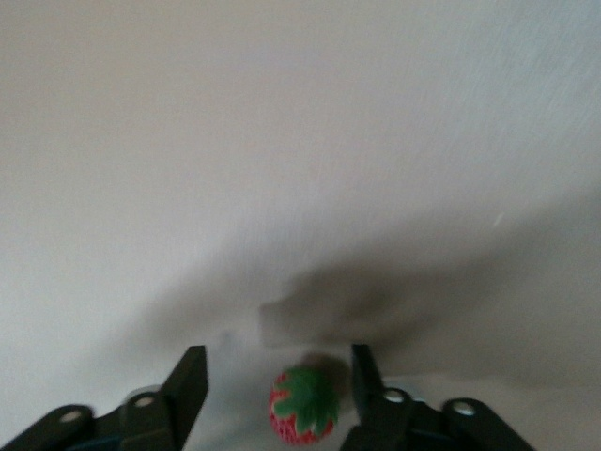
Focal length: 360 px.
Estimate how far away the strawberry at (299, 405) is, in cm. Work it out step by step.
Physical size ≈ 2.9 cm
Opposite edges: (269, 405), (338, 405)
Size in pixels = 338 - 269 = 69 px
Depth = focal length * physical size / size in pixels = 360 * 2.9 / 69 = 15.1 cm
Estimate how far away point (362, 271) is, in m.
0.149
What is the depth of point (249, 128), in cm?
15.7
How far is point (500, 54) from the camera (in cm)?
12.1
